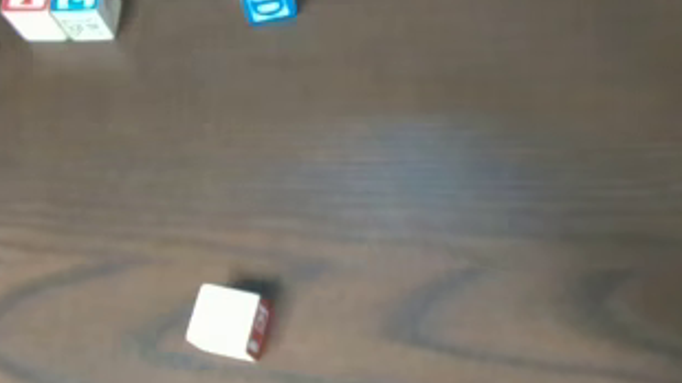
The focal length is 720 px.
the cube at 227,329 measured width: 3.7 cm
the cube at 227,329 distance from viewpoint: 35.2 cm
